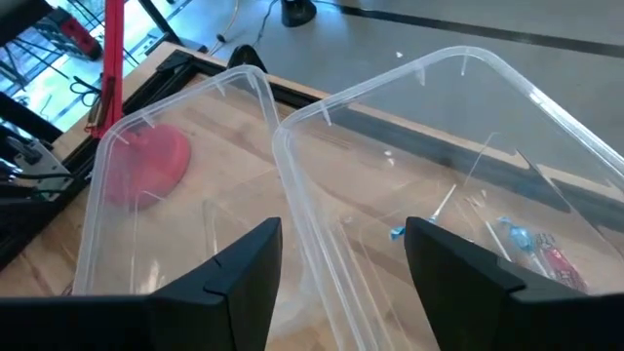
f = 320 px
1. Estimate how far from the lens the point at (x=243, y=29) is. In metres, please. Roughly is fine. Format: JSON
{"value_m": 2.3}
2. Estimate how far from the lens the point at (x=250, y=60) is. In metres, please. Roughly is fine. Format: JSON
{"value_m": 0.6}
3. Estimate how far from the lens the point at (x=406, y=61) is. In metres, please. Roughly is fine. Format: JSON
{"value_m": 1.7}
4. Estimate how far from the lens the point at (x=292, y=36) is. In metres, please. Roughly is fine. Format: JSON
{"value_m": 2.1}
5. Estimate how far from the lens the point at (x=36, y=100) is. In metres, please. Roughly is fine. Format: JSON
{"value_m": 2.5}
